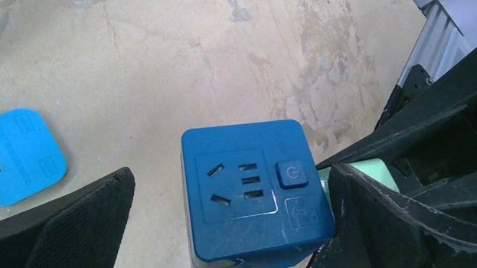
Centering the tool tip on the blue cube socket near (x=259, y=216) calls for a sideways translation of 1.0 centimeters right.
The range from the camera to the blue cube socket near (x=259, y=216) is 13.3 centimeters.
